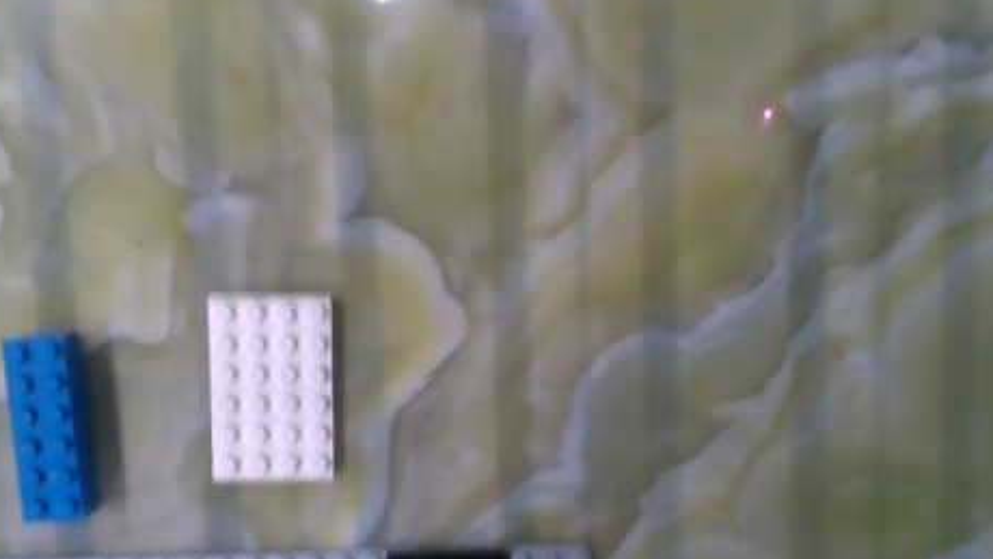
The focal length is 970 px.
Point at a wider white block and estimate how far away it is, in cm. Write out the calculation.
Position in the image: (268, 326)
Endpoints: (270, 293), (274, 479)
Size in pixels = √((274 - 270)² + (479 - 293)²) = 186 px
Actual size ≈ 4.9 cm
Distance = focal length × actual size / size in pixels = 970 × 4.9 / 186 = 25.6 cm
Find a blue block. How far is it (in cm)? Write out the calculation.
Position in the image: (44, 365)
Endpoints: (40, 335), (62, 521)
Size in pixels = √((62 - 40)² + (521 - 335)²) = 187 px
Actual size ≈ 4.8 cm
Distance = focal length × actual size / size in pixels = 970 × 4.8 / 187 = 24.9 cm
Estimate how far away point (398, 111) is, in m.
0.253
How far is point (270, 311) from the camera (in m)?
0.255
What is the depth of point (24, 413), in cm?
24.9
